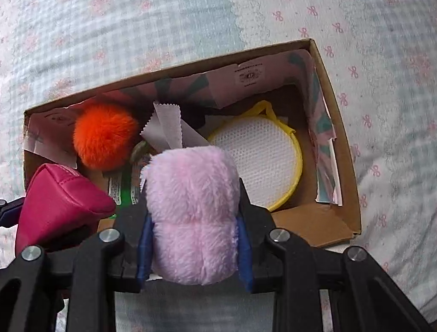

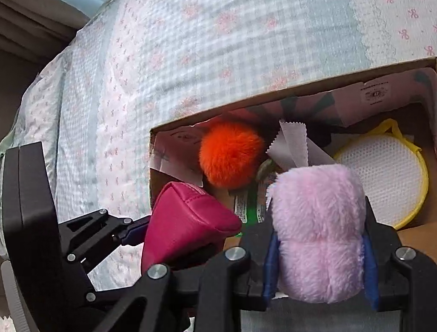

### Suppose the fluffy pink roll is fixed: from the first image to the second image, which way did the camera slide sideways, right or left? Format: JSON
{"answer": "left"}

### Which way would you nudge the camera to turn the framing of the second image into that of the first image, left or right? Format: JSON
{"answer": "right"}

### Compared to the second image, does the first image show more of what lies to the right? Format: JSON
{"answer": "yes"}

